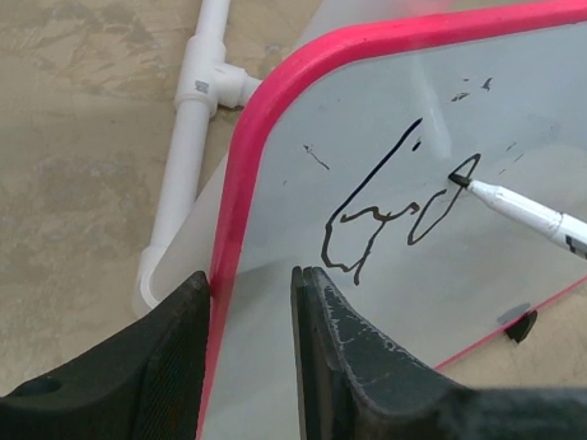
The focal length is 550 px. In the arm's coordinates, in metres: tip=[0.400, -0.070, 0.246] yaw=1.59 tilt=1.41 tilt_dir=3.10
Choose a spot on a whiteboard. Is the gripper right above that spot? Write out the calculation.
Whiteboard: at (574, 97)
Spot straight below the gripper: (259, 277)
Offset right in the picture: about 0.099 m
Offset up in the picture: about 0.066 m
Picture right, in the arm's axes = (cos(yaw), sin(yaw)) = (cos(1.59), sin(1.59)) = (-0.019, 1.000)
Picture up, in the arm's axes = (-sin(yaw), cos(yaw)) = (-1.000, -0.019)
Move = offset right * picture right + offset up * picture up = 0.099 * (-0.019, 1.000) + 0.066 * (-1.000, -0.019) = (-0.068, 0.098) m
Goal = tip + move = (0.400, -0.070) + (-0.068, 0.098) = (0.332, 0.028) m
Length of the move = sqrt((-0.068)^2 + 0.098^2) = 0.119 m
Lined up (within 0.02 m)? 0.119 >= 0.02, so no
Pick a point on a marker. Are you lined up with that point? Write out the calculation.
Marker: at (574, 234)
Spot straight below the gripper: (259, 277)
Offset right in the picture: about 0.099 m
Offset up in the picture: about 0.021 m
Picture right, in the arm's axes = (cos(yaw), sin(yaw)) = (cos(1.59), sin(1.59)) = (-0.019, 1.000)
Picture up, in the arm's axes = (-sin(yaw), cos(yaw)) = (-1.000, -0.019)
Move = offset right * picture right + offset up * picture up = 0.099 * (-0.019, 1.000) + 0.021 * (-1.000, -0.019) = (-0.023, 0.099) m
Goal = tip + move = (0.400, -0.070) + (-0.023, 0.099) = (0.377, 0.029) m
Length of the move = sqrt((-0.023)^2 + 0.099^2) = 0.102 m
Lined up (within 0.02 m)? 0.102 >= 0.02, so no
